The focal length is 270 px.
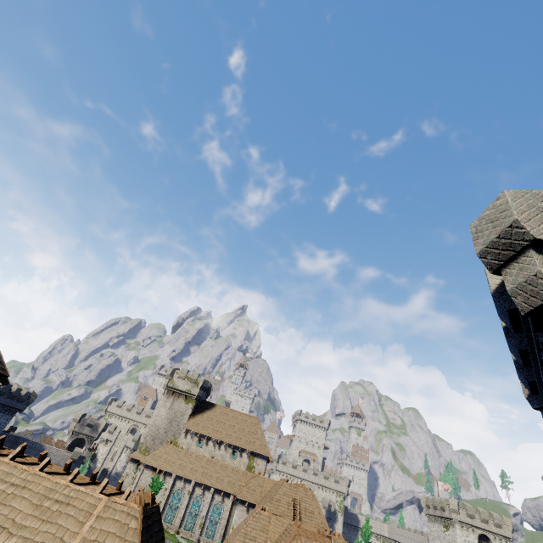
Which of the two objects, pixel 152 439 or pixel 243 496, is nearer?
pixel 243 496

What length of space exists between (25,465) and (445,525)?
2904 inches

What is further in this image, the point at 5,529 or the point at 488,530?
the point at 488,530

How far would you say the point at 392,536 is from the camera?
72625mm

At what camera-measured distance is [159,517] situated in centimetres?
1245

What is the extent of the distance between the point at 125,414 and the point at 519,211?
94.7m

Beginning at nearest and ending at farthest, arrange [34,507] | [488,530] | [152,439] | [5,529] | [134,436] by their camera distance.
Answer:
[5,529]
[34,507]
[152,439]
[488,530]
[134,436]

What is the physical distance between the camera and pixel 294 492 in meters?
32.2

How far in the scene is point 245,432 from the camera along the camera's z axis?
157 ft

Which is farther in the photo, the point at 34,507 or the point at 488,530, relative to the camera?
the point at 488,530

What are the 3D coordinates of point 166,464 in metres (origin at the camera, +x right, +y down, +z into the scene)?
(-15.75, 29.02, 40.81)

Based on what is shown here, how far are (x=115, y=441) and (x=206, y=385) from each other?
41062mm

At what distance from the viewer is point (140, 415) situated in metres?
77.4

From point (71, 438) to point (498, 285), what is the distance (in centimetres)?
7738

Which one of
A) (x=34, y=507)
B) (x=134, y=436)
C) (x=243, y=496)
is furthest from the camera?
(x=134, y=436)

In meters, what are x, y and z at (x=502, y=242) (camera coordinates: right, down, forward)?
(5.75, -0.73, 6.75)

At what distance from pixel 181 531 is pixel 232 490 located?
304 inches

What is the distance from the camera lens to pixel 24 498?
980 cm

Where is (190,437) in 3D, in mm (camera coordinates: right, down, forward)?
(-13616, 27874, 45625)

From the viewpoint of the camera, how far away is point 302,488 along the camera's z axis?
32844mm

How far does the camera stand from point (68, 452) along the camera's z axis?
52750 millimetres

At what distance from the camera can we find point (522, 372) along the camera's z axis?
10734 mm

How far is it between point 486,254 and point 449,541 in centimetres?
7373
